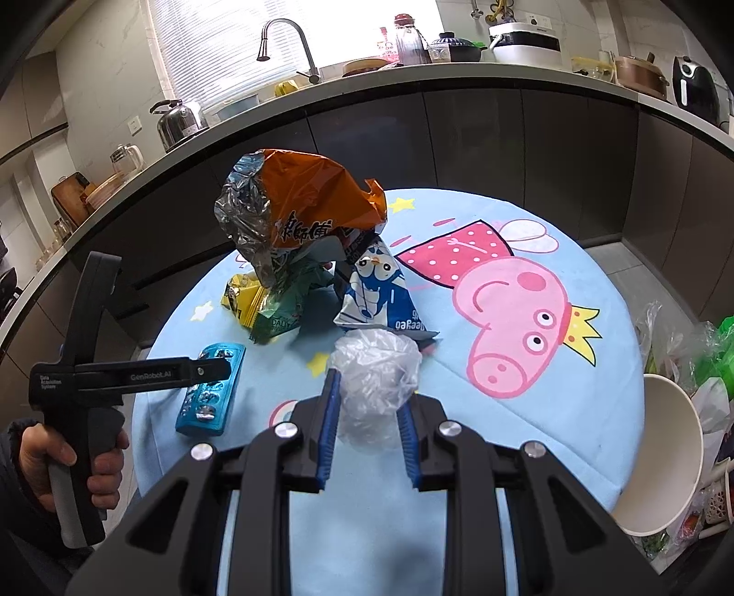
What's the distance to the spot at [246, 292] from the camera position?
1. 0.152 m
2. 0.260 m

2. 0.260 m

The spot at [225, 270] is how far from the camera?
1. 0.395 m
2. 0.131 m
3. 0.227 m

1. 0.395 m

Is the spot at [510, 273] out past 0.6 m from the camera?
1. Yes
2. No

2. No

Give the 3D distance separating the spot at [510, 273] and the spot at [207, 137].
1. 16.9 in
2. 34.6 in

2. 34.6 in

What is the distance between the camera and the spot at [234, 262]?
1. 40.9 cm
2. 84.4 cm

1. 40.9 cm

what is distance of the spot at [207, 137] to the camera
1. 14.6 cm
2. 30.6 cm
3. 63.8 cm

3. 63.8 cm

